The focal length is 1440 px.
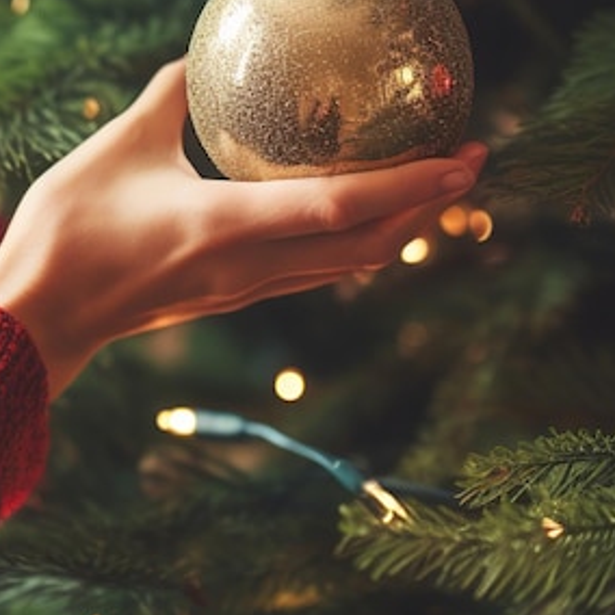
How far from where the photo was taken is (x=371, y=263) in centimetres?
54

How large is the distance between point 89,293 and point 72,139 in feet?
0.27

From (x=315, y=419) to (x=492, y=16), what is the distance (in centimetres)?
25

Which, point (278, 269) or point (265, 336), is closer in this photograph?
point (278, 269)

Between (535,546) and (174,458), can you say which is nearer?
(535,546)

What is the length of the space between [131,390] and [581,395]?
0.93 ft

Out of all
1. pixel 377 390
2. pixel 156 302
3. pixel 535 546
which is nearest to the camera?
pixel 535 546

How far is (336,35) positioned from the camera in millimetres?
475

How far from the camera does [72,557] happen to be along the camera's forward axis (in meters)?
0.60

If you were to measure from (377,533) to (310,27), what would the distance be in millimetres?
187

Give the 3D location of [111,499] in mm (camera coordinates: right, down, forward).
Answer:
(-101, 98, 744)

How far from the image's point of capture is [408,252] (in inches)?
29.5

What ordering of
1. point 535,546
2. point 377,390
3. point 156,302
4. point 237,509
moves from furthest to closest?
point 377,390 → point 237,509 → point 156,302 → point 535,546

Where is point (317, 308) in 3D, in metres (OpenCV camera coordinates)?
(0.01, 0.00, 0.93)

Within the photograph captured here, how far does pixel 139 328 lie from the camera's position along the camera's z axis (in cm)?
59

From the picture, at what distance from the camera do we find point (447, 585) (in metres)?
0.64

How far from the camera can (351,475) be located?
0.59 metres

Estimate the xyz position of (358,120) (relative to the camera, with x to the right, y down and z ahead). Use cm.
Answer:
(2, -6, 49)

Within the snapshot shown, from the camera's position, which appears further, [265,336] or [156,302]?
[265,336]

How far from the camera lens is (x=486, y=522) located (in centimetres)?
49

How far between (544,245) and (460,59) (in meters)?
0.31

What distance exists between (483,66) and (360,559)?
0.36m

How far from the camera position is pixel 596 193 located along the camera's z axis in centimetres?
54
